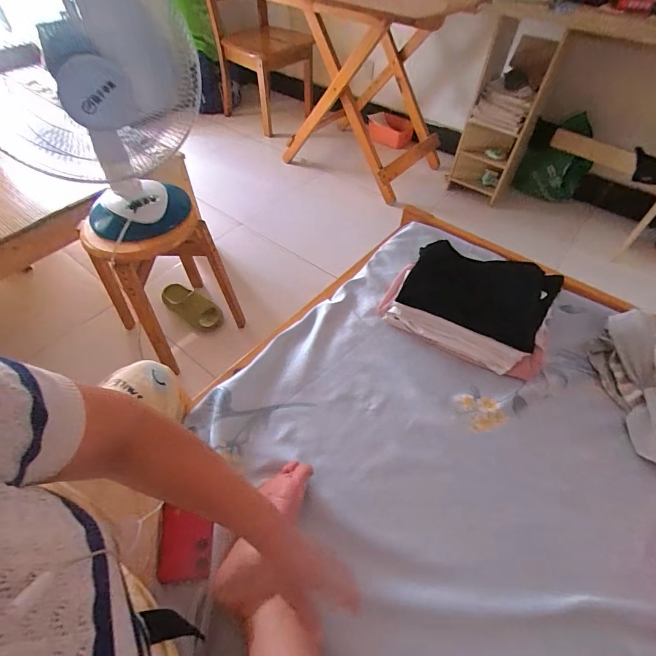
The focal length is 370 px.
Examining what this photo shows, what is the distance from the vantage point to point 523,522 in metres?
0.578

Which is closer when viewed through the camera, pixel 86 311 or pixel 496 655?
pixel 496 655

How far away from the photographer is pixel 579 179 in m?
1.660

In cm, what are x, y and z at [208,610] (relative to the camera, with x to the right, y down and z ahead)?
(-15.5, 36.7, 48.1)

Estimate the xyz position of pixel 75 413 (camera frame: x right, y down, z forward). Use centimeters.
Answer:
(-21.2, 7.2, 31.0)

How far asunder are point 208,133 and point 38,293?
1.272m

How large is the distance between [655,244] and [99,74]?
6.424 ft

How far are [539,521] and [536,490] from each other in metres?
0.048

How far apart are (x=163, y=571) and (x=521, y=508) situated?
0.555 meters

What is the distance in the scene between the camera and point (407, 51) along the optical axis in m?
1.912

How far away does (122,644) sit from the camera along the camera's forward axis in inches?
10.33

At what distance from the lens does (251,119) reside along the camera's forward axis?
2.359 meters

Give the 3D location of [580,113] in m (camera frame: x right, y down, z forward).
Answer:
(1.047, -0.887, 1.534)

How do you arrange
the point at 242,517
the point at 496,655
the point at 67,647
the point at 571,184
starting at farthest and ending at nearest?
the point at 571,184, the point at 496,655, the point at 242,517, the point at 67,647

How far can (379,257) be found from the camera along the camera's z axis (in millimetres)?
964

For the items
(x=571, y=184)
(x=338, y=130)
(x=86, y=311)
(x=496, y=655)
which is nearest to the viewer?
(x=496, y=655)

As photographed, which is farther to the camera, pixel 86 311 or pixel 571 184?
pixel 571 184

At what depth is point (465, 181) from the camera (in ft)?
5.951

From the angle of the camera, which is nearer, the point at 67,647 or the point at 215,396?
the point at 67,647

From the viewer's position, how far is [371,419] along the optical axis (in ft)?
2.281

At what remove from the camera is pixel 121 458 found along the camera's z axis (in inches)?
14.22

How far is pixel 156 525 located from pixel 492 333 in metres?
0.676

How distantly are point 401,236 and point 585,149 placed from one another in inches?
47.21
